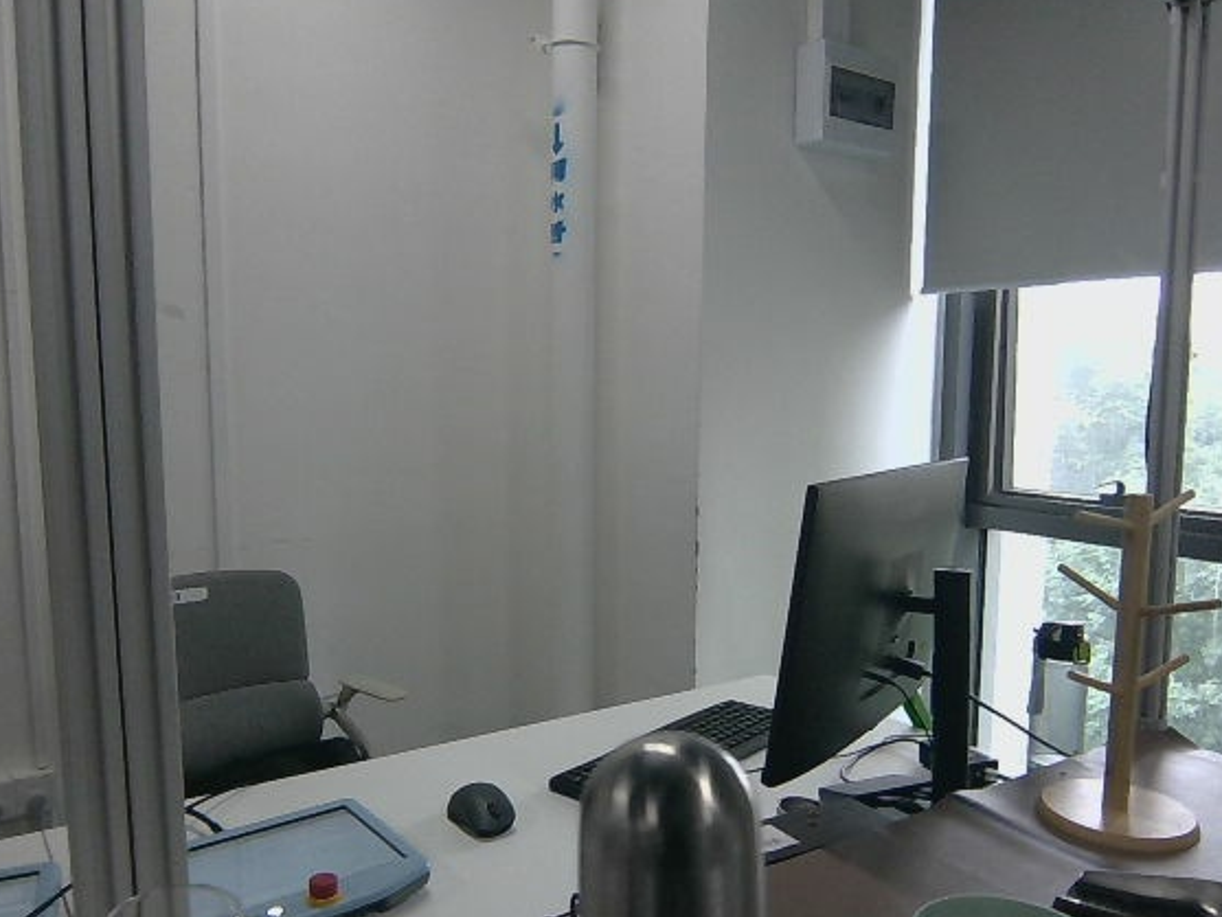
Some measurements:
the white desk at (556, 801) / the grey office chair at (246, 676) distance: 1.12 m
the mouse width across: 0.09 m
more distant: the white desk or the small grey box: the small grey box
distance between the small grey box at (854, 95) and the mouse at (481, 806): 2.22 m
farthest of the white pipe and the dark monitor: the white pipe
